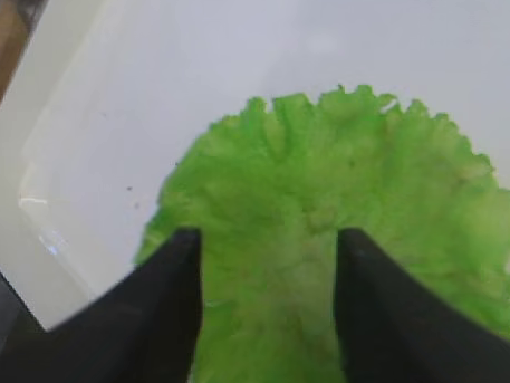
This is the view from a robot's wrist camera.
Query: how far left-right is the bright green ruffled lettuce leaf relative to the hand
Answer in cm.
Result: 0.5 right
Query: How far ahead of the fingertips is the bright green ruffled lettuce leaf, measured along the gripper's pointing direction? Answer in cm.
Result: 6.8
